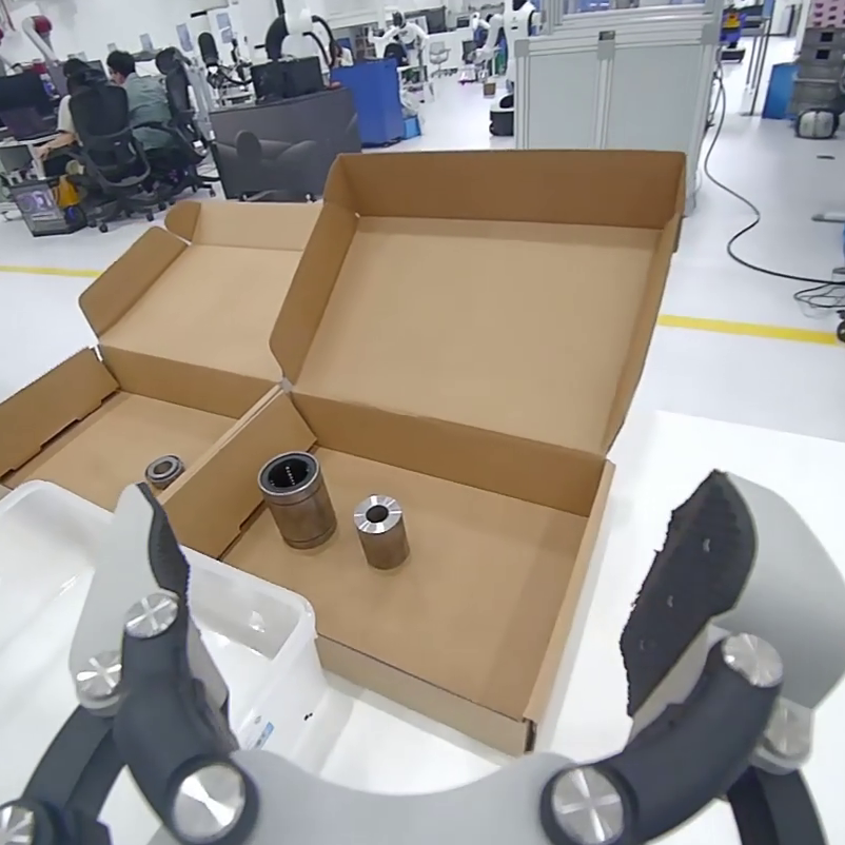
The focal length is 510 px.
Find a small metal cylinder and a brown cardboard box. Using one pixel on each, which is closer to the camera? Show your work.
Small metal cylinder: pixel (295, 493), depth ≈ 39.9 cm
Brown cardboard box: pixel (473, 393), depth ≈ 44.0 cm
Compare the depths: 39.9 < 44.0
Closer: small metal cylinder
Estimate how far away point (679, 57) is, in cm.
233.2
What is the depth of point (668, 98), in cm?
245.4
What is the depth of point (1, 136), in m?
4.128
